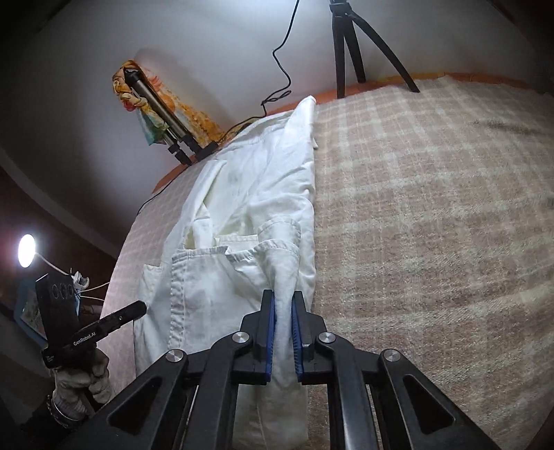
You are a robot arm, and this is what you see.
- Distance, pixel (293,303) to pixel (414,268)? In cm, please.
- 9.2 cm
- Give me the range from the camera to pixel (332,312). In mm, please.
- 149 mm
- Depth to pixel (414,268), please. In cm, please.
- 13.1 cm
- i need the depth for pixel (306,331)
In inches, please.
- 3.3 in
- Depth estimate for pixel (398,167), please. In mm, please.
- 175 mm
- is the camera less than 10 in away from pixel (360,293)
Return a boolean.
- True
